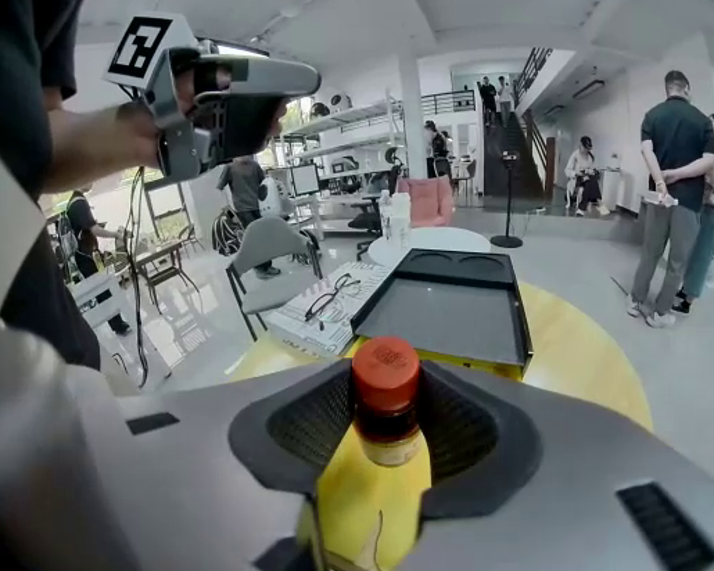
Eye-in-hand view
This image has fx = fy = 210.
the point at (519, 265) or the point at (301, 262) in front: the point at (519, 265)
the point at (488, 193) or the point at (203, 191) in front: the point at (488, 193)
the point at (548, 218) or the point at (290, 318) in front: the point at (290, 318)
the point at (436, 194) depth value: 7.4 ft
